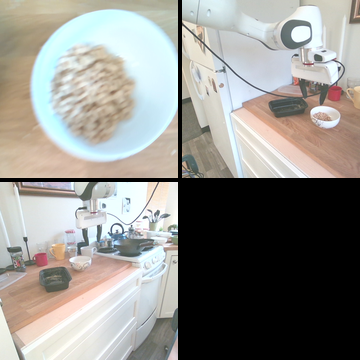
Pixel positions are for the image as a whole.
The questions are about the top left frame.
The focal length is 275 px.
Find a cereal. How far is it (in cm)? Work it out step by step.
Position in the image: (92, 90)
Edges: (64, 54), (118, 122)
Span in the image = sqrt((118 - 64)**2 + (122 - 54)**2) = 87 px
Physical span ~ 10.2 cm
Depth = focal length * physical span / span in the image = 275 * 10.2 / 87 = 32.2 cm
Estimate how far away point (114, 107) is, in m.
0.323
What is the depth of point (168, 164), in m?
0.326
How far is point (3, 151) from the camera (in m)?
0.314
